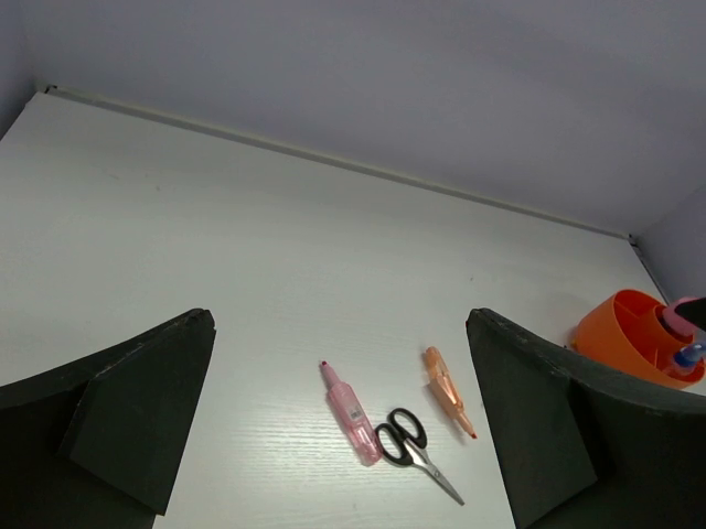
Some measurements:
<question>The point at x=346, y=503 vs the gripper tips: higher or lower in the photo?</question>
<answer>Lower</answer>
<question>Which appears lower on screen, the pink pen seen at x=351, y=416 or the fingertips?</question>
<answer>The pink pen seen at x=351, y=416</answer>
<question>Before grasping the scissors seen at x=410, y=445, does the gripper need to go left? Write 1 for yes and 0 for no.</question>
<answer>0</answer>
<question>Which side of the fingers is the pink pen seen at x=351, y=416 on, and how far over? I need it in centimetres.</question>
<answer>0.1 centimeters right</answer>
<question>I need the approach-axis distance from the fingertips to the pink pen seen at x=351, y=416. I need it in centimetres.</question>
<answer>About 8.4 centimeters</answer>
